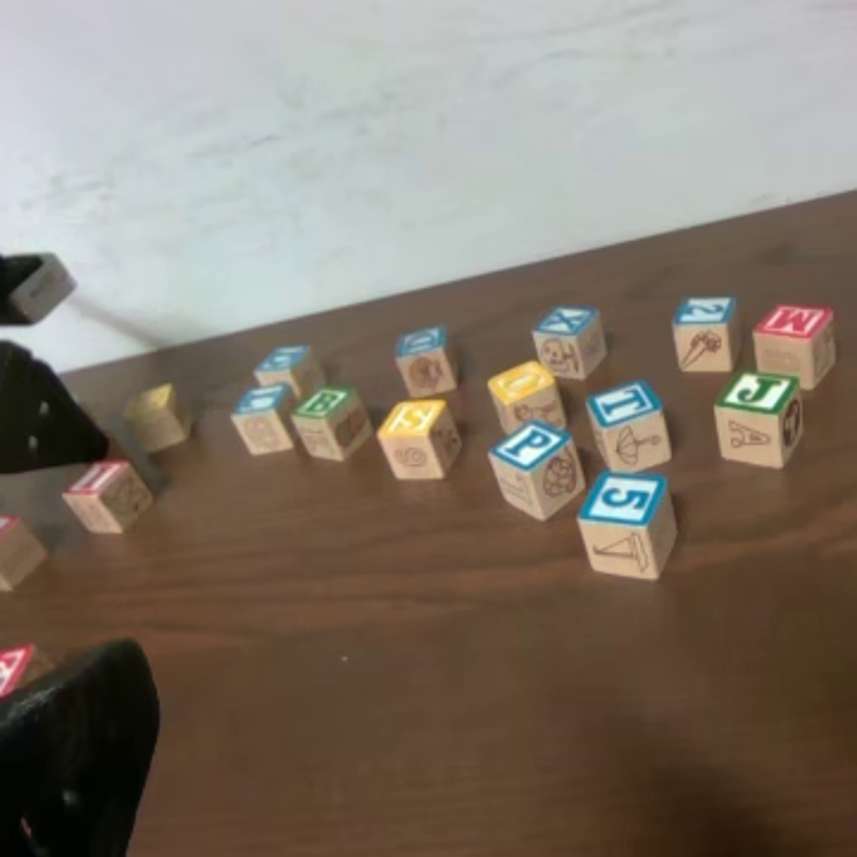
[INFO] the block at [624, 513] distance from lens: 30cm
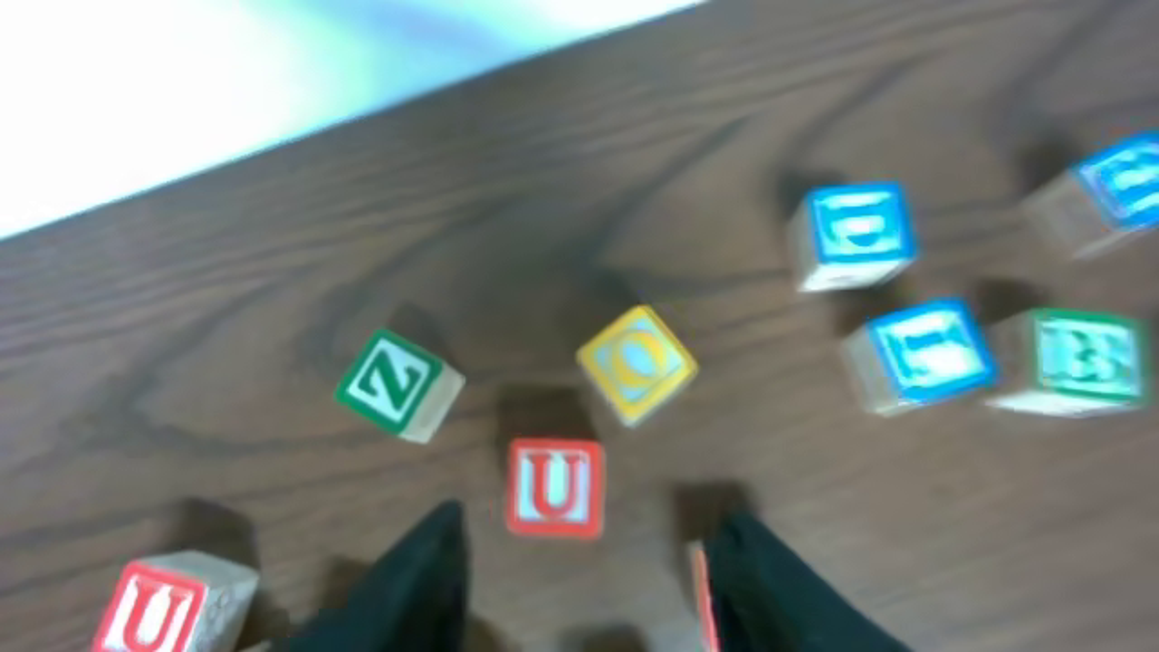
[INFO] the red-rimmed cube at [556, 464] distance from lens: 19cm
